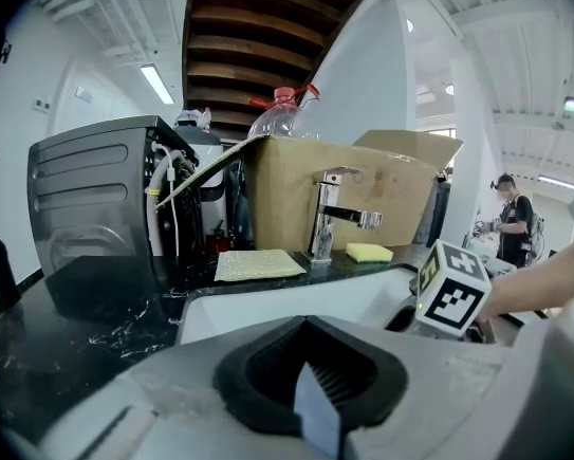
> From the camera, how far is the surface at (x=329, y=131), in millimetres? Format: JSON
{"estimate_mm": 1246}
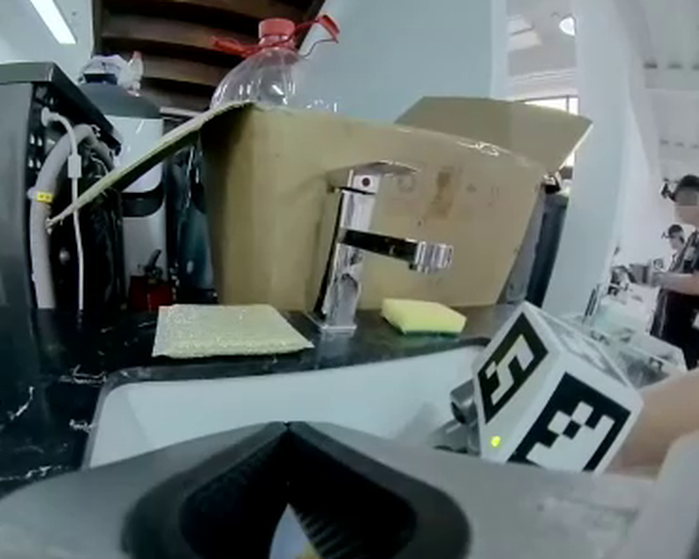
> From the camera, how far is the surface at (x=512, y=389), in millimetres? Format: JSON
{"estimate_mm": 136}
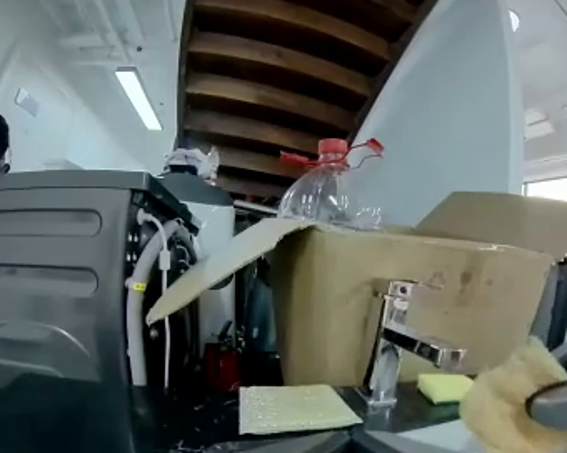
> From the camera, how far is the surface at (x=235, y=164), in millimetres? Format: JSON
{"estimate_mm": 2130}
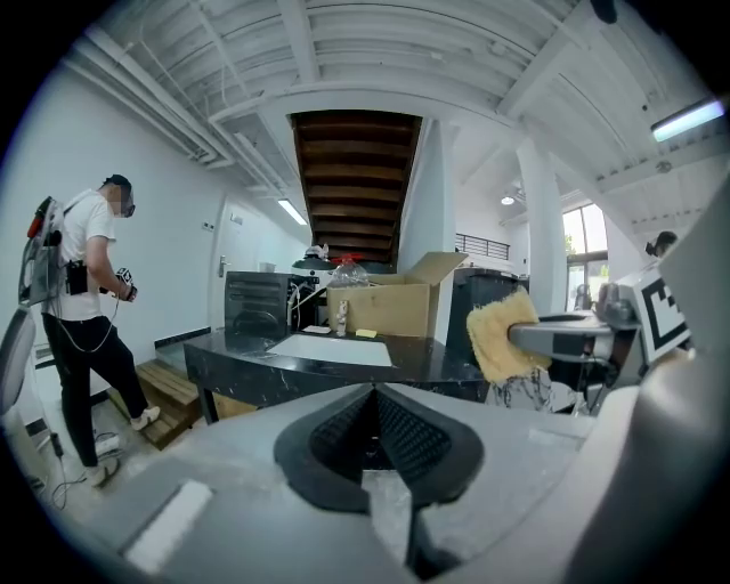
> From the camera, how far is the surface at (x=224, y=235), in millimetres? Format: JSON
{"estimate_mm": 2163}
